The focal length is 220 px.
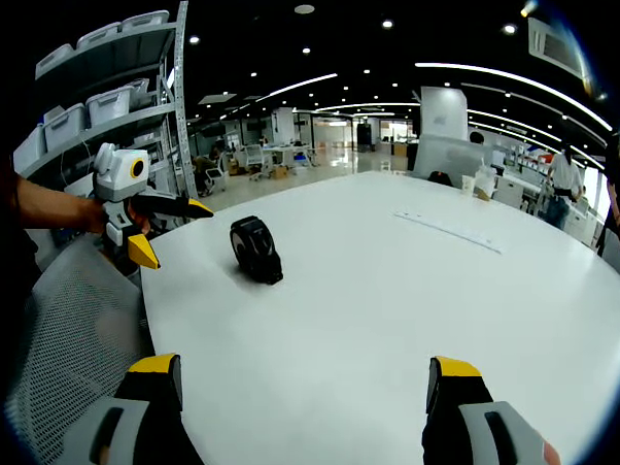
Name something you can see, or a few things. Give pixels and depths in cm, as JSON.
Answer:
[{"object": "tape measure", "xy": [253, 250], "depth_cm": 30.1}]

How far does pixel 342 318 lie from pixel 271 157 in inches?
177.34

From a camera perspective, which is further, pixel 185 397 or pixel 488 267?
pixel 488 267

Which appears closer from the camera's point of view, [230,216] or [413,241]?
[413,241]

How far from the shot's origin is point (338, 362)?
0.606 ft

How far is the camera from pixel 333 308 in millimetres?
254

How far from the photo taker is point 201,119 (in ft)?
15.053

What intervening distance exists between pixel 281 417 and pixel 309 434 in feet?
0.095

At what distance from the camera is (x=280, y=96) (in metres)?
4.850

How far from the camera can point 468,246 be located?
374 millimetres

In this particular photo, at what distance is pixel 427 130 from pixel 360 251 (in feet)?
16.646

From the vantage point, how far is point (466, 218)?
51.8cm

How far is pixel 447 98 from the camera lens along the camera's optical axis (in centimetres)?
346.8

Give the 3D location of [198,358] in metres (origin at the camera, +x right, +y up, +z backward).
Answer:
(-0.122, -0.134, -0.186)

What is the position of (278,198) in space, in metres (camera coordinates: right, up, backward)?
(-0.102, 0.111, -0.700)

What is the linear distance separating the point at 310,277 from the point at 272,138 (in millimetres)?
5635

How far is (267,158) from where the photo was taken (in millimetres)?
4422

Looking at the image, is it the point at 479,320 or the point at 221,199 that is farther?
the point at 221,199
